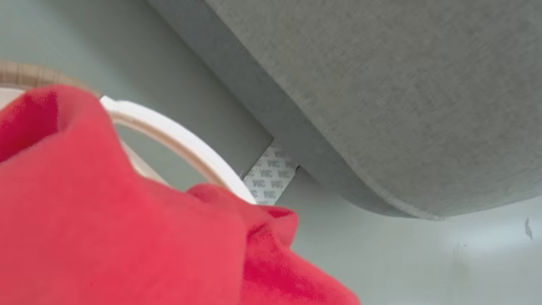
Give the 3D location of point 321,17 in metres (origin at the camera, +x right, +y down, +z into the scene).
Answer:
(0.028, -0.080, 0.272)

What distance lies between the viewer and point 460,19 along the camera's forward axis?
9.62 inches

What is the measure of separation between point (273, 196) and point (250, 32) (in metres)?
0.170

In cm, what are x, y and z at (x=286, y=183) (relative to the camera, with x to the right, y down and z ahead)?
(1.4, 3.2, 42.9)

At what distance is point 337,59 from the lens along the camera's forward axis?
28.5 cm

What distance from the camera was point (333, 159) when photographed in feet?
1.138

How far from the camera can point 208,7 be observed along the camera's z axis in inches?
12.17

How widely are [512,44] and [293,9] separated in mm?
117

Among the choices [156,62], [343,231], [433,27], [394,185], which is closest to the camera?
[433,27]

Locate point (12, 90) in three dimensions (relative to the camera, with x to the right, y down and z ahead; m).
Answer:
(-0.111, -0.029, 0.163)

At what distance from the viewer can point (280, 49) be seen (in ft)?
0.982

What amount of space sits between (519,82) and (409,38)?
0.060m

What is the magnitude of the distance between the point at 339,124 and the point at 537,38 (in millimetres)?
118

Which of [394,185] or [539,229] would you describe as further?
[539,229]

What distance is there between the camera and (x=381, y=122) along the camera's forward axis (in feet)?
0.983

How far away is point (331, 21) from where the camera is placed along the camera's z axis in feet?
0.891

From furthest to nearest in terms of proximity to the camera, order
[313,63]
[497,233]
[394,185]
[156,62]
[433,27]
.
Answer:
[497,233] > [156,62] > [394,185] > [313,63] > [433,27]

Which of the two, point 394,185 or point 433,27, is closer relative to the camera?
point 433,27

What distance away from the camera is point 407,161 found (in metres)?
0.311

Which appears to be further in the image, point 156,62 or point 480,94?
point 156,62

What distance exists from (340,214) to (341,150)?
155mm

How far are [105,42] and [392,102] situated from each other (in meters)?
0.246

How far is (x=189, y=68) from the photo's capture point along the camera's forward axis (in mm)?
407
